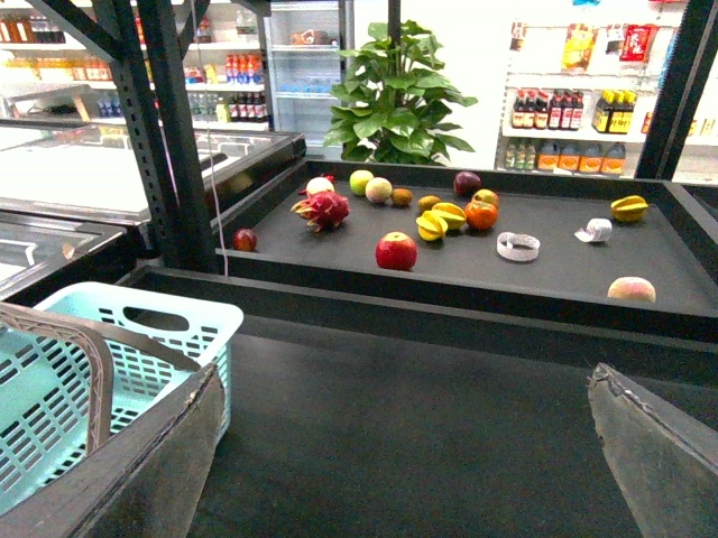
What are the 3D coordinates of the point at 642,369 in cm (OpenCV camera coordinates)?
(45.6, 15.4, 71.4)

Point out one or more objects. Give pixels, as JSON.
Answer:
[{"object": "basket", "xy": [147, 321]}]

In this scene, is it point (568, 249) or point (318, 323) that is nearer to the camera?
point (318, 323)

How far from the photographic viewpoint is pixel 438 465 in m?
0.584

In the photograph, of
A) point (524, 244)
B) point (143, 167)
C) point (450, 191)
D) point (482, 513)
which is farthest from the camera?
point (450, 191)

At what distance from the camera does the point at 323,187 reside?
4.311 feet

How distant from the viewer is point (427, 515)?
1.736ft

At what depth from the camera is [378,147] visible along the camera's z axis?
6.986 ft

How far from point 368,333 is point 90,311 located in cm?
44.1

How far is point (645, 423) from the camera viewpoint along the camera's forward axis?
0.083 meters

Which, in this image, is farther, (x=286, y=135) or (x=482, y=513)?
(x=286, y=135)

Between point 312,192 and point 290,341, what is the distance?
0.620 metres

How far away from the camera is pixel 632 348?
2.309 ft

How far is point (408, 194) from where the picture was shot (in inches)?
52.14

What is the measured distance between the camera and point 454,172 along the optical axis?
1416 mm

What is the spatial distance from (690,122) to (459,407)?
120.3cm

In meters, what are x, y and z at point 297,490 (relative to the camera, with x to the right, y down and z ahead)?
(-0.077, 0.270, 0.554)

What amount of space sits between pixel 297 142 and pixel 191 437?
59.45 inches
